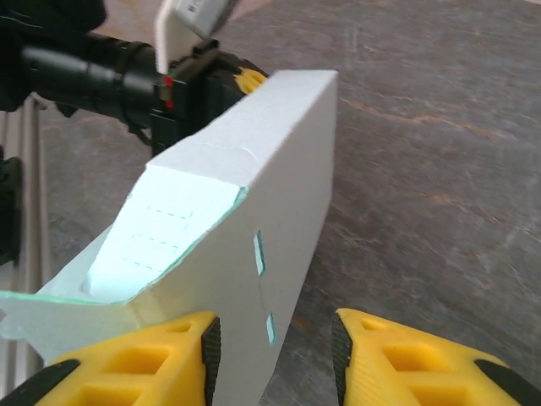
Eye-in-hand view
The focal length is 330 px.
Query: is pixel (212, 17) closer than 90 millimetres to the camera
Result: no
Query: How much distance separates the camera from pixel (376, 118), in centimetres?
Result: 38.2 centimetres
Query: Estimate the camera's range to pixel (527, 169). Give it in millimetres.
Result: 298 millimetres
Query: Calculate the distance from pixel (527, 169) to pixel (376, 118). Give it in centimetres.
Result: 15.5 centimetres
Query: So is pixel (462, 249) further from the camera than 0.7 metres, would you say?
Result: no
